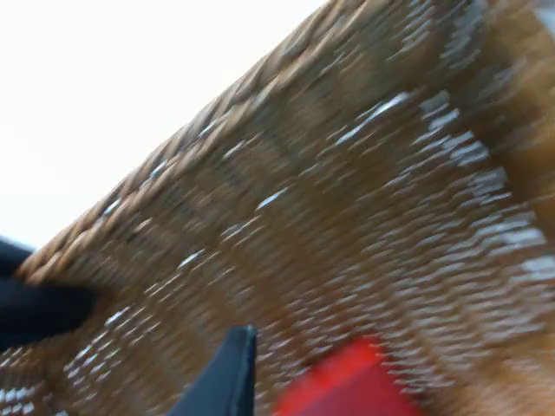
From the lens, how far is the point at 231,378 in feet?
0.299

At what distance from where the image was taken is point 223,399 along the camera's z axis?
0.276 ft

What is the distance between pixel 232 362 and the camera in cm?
9.7
